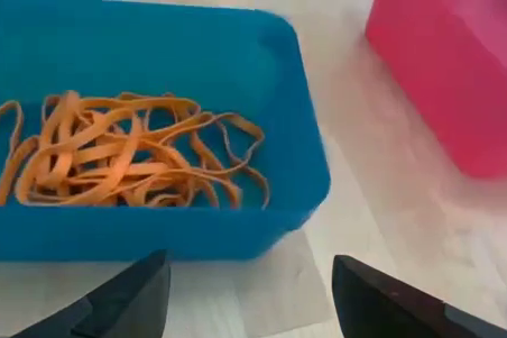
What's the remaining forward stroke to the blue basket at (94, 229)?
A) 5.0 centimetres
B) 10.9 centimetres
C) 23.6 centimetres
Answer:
A
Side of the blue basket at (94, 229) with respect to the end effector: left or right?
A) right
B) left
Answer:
B
